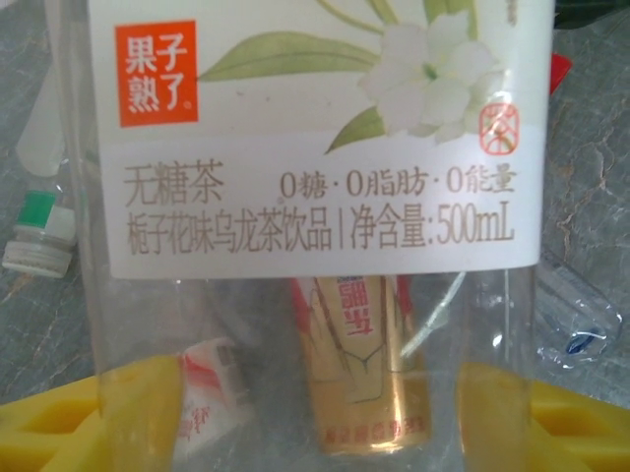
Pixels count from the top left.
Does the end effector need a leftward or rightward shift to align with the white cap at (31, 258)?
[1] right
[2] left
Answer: [2] left
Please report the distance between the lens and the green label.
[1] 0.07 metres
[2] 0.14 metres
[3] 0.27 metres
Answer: [3] 0.27 metres
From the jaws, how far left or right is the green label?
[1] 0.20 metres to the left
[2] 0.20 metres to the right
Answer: [1] 0.20 metres to the left
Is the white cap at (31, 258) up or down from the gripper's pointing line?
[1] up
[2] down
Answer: [2] down
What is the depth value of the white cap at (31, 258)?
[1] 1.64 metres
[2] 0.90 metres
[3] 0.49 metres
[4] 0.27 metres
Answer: [4] 0.27 metres
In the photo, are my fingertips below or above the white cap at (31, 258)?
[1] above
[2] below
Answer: [2] below
